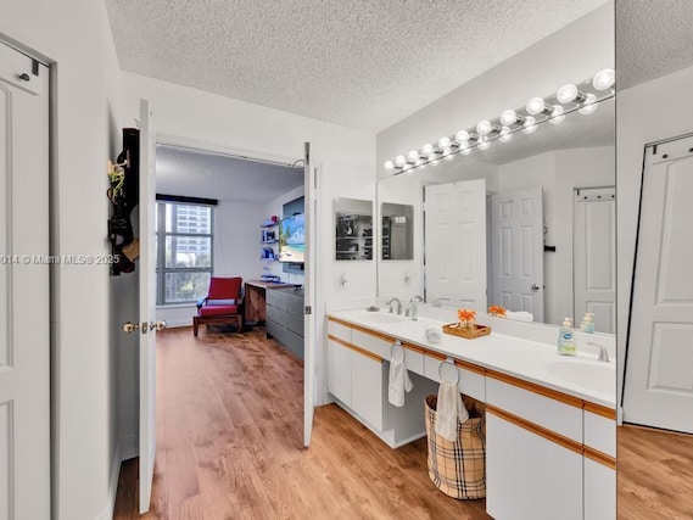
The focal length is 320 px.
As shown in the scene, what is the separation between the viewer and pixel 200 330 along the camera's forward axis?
5778 millimetres

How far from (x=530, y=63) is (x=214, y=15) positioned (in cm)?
177

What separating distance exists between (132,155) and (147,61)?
615mm

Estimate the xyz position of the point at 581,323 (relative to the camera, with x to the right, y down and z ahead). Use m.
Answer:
(1.17, 0.32, 1.57)

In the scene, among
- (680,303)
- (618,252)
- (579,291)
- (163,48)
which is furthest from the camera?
(163,48)

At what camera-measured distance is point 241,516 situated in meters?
1.58

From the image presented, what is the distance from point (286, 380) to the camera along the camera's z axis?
3.44 m

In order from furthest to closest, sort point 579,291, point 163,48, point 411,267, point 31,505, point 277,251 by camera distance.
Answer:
point 277,251 > point 411,267 > point 163,48 > point 579,291 > point 31,505

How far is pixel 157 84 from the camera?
2.20 metres

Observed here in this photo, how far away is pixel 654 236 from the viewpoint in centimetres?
42

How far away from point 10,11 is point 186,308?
19.1ft

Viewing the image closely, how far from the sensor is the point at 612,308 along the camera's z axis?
1.35m

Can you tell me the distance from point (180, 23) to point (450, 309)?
8.12ft

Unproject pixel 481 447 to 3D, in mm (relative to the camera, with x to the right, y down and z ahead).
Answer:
(718, 997, 1681)

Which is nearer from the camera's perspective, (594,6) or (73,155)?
(73,155)

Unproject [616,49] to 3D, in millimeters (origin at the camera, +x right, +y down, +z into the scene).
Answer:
(431, -335, 502)

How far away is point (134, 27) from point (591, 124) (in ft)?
7.68

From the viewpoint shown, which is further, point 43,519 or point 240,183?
point 240,183

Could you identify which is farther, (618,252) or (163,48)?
(163,48)

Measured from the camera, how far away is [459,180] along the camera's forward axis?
237cm

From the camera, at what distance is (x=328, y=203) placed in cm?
289

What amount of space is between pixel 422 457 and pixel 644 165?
83.9 inches

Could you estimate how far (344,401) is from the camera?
2607 millimetres
